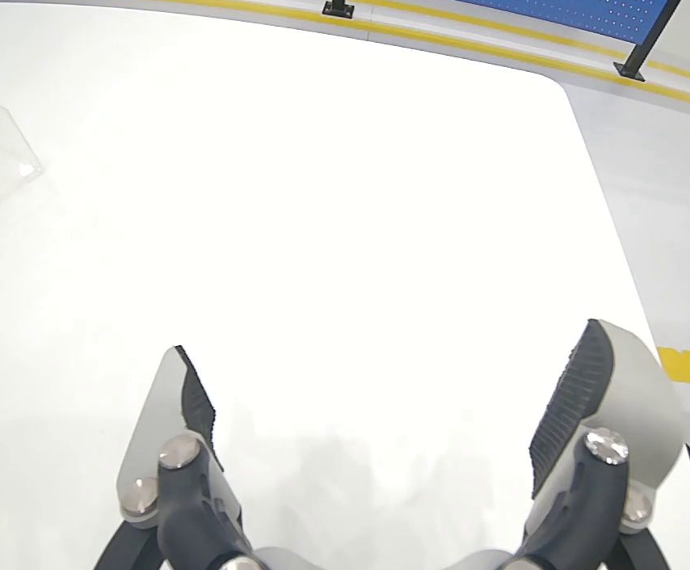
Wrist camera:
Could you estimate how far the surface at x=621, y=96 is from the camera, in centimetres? around 171.2 centimetres
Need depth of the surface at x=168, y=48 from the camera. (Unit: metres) around 0.378 metres
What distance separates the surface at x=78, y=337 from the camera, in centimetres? around 21.6 centimetres
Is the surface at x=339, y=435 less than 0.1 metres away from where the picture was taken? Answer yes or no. no
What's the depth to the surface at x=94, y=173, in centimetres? around 28.9 centimetres
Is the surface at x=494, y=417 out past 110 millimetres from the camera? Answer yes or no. yes
